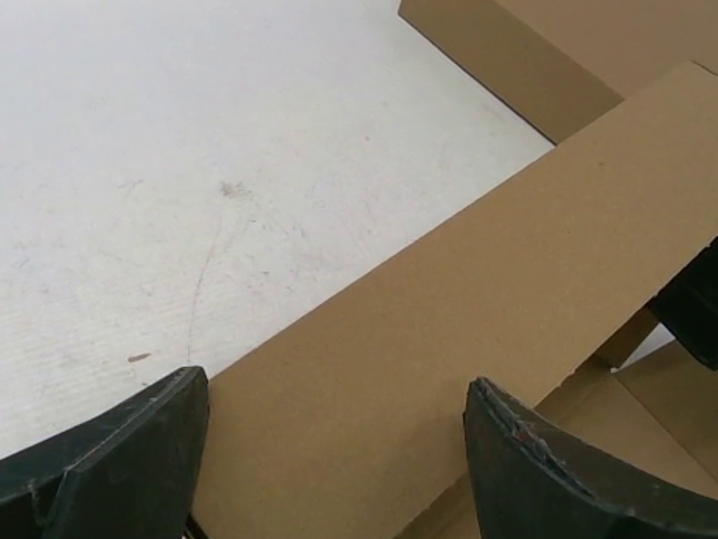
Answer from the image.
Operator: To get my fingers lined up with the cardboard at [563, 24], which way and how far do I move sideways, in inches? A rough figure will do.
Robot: Best guess: 6 inches right.
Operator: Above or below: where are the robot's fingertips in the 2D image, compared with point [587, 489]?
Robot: The robot's fingertips appear above point [587, 489] in the 2D image.
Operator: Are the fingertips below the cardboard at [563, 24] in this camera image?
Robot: Yes.
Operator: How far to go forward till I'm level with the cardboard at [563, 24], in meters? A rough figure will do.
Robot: Something like 0.36 meters.
